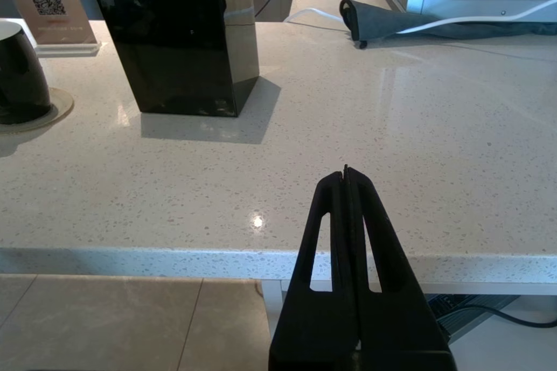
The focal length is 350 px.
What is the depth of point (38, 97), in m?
0.424
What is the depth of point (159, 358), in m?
1.055
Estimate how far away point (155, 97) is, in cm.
43.7
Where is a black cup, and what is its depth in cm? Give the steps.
Pixel: (8, 86)
Edges: (9, 22), (9, 124)
Size in pixels = 124 - 22 = 102 px
Physical size ~ 11.8 cm
Distance from the camera = focal length * physical size / size in pixels = 350 * 11.8 / 102 = 40.5 cm
